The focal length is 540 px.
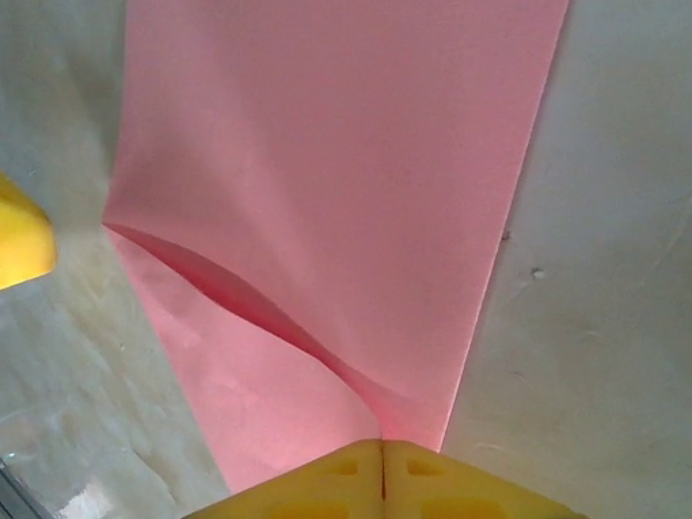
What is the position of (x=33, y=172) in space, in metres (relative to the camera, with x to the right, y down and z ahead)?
(-0.099, -0.027, 0.174)

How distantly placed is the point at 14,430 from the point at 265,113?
23.0 centimetres

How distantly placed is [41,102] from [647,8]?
15.9 centimetres

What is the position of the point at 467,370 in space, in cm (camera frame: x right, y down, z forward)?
(2.0, 1.9, 8.8)

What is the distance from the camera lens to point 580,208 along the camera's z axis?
0.232 ft

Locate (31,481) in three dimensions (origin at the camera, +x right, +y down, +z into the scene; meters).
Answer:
(-0.147, 0.105, 0.256)

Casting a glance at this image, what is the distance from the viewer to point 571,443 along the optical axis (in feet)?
0.26

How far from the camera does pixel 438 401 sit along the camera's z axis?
9.3cm

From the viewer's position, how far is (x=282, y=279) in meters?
0.11

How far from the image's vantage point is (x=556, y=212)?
0.07 meters

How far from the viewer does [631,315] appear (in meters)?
0.07

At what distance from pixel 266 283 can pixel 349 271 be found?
0.02 metres

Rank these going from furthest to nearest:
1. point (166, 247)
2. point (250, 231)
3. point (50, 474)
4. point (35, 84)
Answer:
point (50, 474) → point (35, 84) → point (166, 247) → point (250, 231)

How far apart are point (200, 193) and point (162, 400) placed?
69mm

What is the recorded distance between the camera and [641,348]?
7.0cm

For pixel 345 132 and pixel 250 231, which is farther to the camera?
pixel 250 231

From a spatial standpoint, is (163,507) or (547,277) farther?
(163,507)

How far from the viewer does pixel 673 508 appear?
0.07 meters

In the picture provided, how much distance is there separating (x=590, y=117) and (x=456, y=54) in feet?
0.07

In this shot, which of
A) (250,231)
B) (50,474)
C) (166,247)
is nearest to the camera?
(250,231)

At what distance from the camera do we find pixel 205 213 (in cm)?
12.3

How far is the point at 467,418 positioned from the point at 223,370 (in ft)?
0.22

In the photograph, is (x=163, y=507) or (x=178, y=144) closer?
(x=178, y=144)
